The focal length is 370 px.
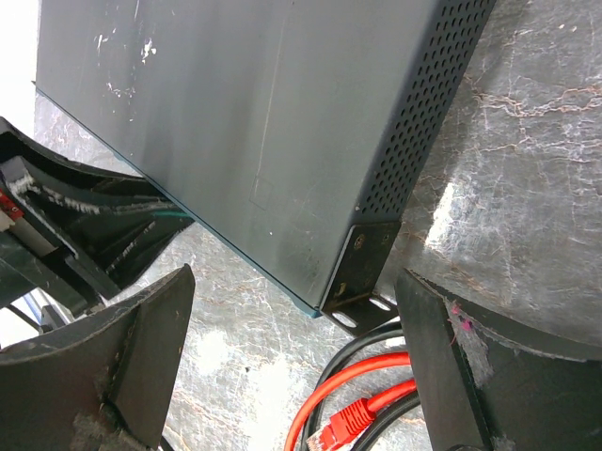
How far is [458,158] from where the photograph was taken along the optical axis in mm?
159

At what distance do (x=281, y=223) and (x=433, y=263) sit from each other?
0.072 meters

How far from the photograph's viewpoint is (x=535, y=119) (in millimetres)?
140

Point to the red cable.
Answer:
(360, 366)

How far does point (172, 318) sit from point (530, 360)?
4.04 inches

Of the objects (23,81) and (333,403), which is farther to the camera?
(23,81)

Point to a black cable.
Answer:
(354,347)

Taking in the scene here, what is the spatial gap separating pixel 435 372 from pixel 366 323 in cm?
5.1

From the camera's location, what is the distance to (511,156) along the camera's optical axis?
0.146 m

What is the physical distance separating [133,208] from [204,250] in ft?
0.258

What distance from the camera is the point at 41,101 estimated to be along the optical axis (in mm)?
535

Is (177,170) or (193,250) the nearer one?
(177,170)

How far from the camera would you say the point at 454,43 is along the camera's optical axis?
0.138 metres

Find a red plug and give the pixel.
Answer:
(350, 428)

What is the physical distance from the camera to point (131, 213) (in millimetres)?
211

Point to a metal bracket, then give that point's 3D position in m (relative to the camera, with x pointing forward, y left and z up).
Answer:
(362, 282), at (0.175, -0.030, -0.027)

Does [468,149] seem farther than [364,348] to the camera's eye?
No

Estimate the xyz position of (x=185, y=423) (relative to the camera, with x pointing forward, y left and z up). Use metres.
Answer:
(0.310, 0.096, -0.168)

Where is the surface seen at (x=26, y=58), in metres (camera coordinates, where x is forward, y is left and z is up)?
(0.580, 0.434, 0.268)

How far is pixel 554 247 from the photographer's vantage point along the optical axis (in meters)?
0.137

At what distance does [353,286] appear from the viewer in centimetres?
16.9
